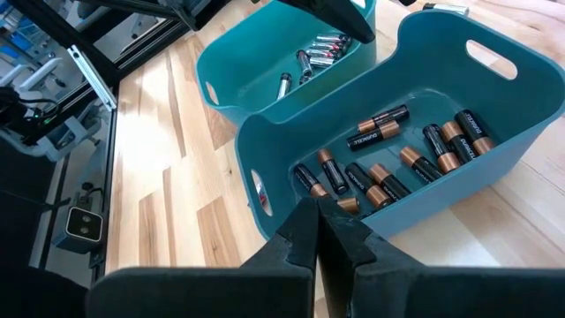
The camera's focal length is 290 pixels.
[request] If this photo were rotated 180 degrees, would the teal plastic bin at <430, 78> end up left of centre?
[reply] yes
[request] If this image were displayed normally, would the dark battery at <425, 168> show up on the left or right half?
[reply] right
